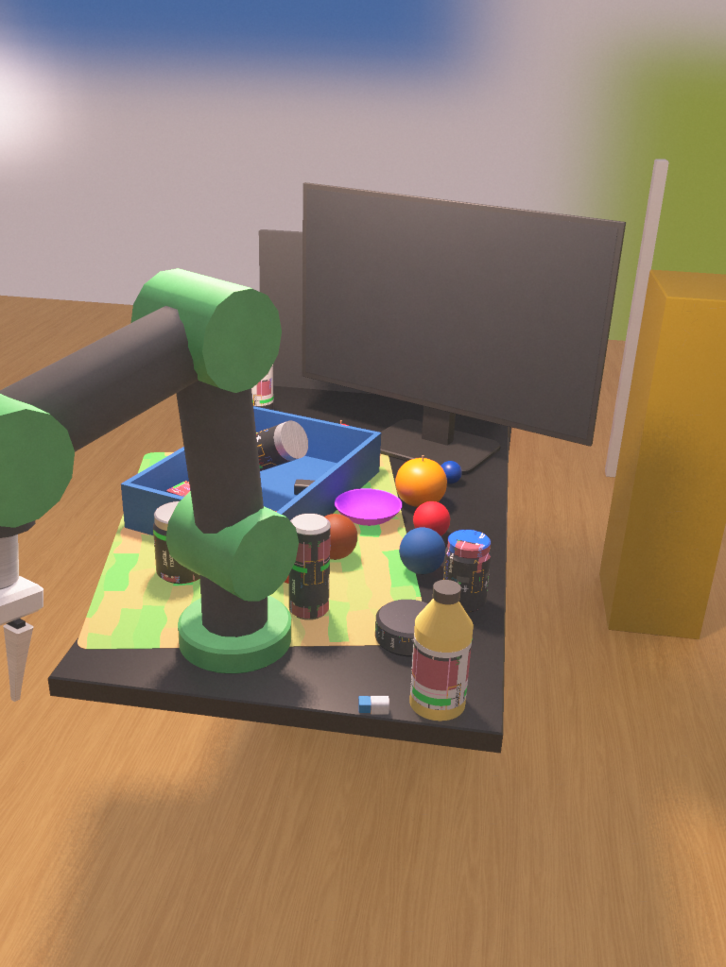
Q1. Estimate depth: the bottle located at (281, 445). [cm]
A1. Around 142 cm.

Q2. From the bowl located at (368, 506), how far is the bottle located at (281, 445)? [cm]
A2. Around 18 cm.

Q3. Is the point at (378, 379) at a shallower depth than the point at (171, 817)?
A3. Yes.

Q4. Please tell me the depth of the point at (126, 320) as seen from the camera. [cm]
A4. Around 576 cm.

Q5. Report the depth difference of the ball located at (432, 517) with respect to the point at (284, 569). [cm]
A5. Around 29 cm.

Q6. distance camera the jar located at (469, 567)
[cm]
A6. Around 120 cm.

Q7. Is the point at (149, 301) located more distant from the camera compared to the bowl located at (368, 506)?
A7. No.

Q8. the depth at the point at (636, 391)? [cm]
A8. Around 273 cm.

